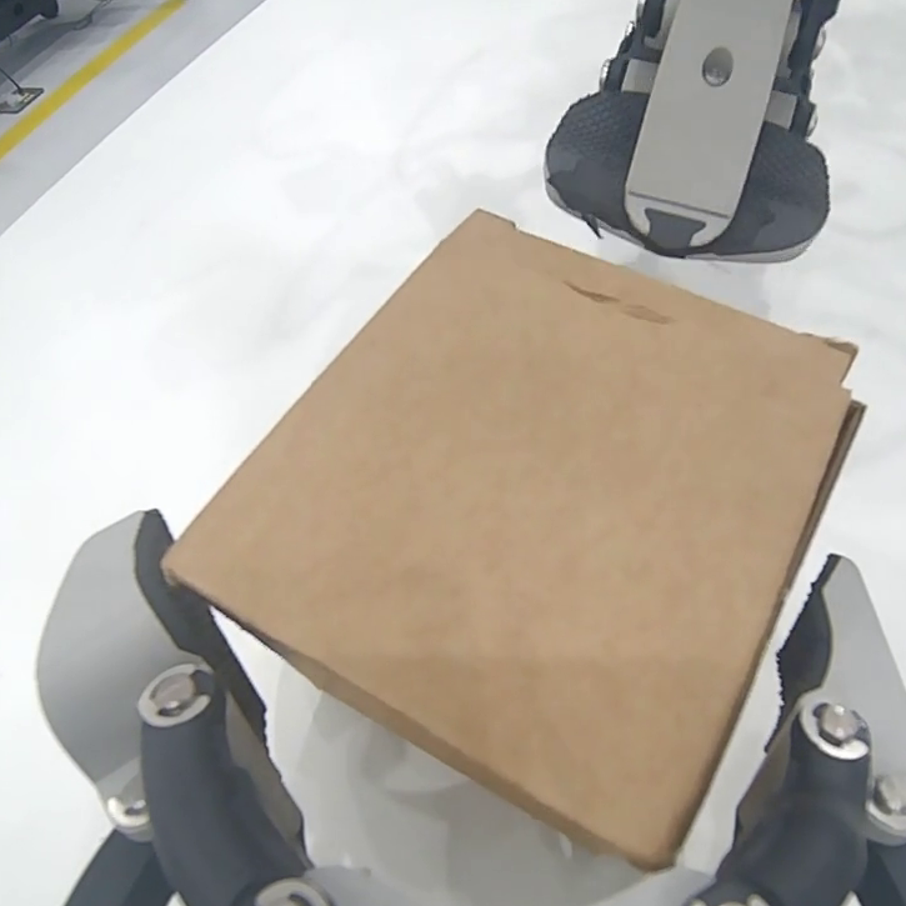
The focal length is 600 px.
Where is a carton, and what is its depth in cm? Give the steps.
Position in the image: (525, 536)
Endpoints: (296, 402), (775, 620)
Span in pixels = sqrt((775 - 296)^2 + (620 - 402)^2) = 526 px
Physical span ≈ 8.5 cm
Distance from the camera = focal length * physical span / span in pixels = 600 * 8.5 / 526 = 9.7 cm
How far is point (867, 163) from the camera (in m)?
0.25
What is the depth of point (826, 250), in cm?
22.9
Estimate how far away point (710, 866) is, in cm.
13.5
